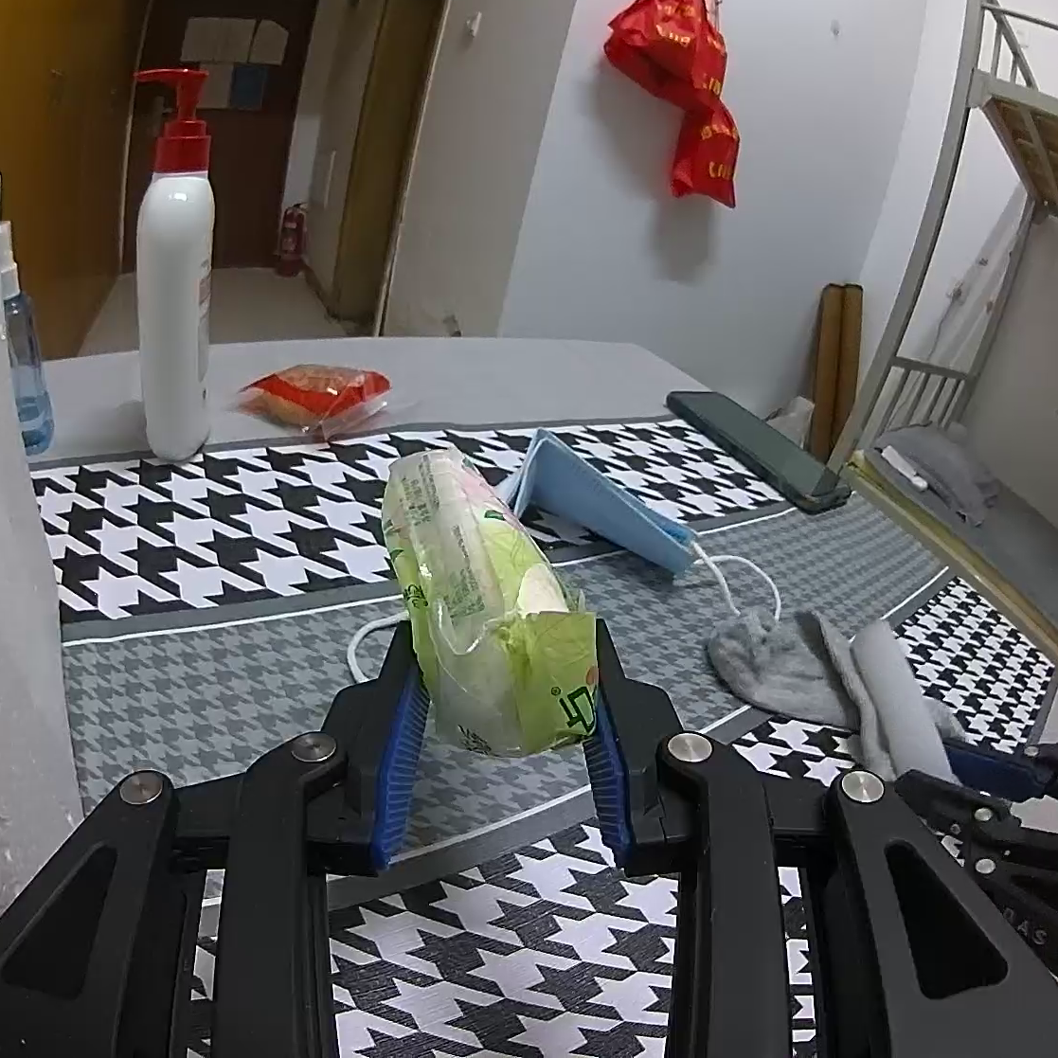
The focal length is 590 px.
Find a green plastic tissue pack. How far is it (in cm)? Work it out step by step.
Location: (466, 566)
Opposite edges: (410, 622), (562, 583)
Apparent span = √((562 − 410)² + (622 − 583)²) = 157 px
True span ≈ 3.0 cm
Depth = focal length × true span / apparent span = 590 × 3.0 / 157 = 11.3 cm
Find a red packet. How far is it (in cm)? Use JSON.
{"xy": [314, 391], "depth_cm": 32.7}
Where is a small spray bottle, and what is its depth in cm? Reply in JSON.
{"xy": [26, 367], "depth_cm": 23.7}
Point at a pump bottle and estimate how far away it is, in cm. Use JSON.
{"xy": [172, 301], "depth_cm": 23.2}
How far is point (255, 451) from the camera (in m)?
0.303
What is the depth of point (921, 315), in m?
1.775
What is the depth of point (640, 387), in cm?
51.1
